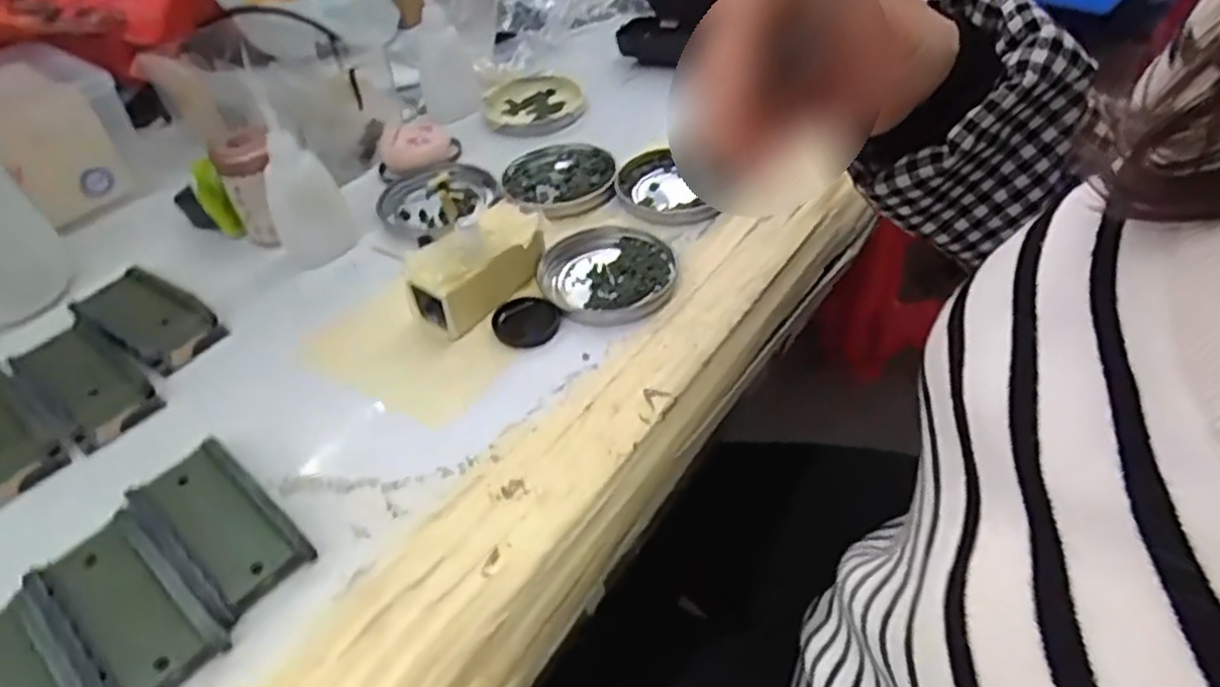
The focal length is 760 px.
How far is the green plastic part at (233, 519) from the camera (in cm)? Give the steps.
Endpoints: (169, 468), (276, 584)
Actual span ≈ 6.8 cm
Apparent span = √((276 − 169)² + (584 − 468)²) = 158 px
Depth = focal length × actual span ÷ apparent span = 760 × 6.8 ÷ 158 = 32.7 cm
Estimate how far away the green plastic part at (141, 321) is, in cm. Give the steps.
Endpoints: (73, 306), (228, 332)
Actual span ≈ 8.9 cm
Apparent span = √((228 − 73)² + (332 − 306)²) = 157 px
Depth = focal length × actual span ÷ apparent span = 760 × 8.9 ÷ 157 = 43.1 cm
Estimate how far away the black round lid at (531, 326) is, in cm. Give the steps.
Endpoints: (491, 322), (561, 322)
Actual span ≈ 3.8 cm
Apparent span = 561 − 491 = 70 px
Depth = focal length × actual span ÷ apparent span = 760 × 3.8 ÷ 70 = 41.3 cm
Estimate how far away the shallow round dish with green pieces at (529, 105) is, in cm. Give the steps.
Endpoints: (483, 115), (585, 96)
Actual span ≈ 8.2 cm
Apparent span = √((585 − 483)² + (115 − 96)²) = 104 px
Depth = focal length × actual span ÷ apparent span = 760 × 8.2 ÷ 104 = 59.9 cm
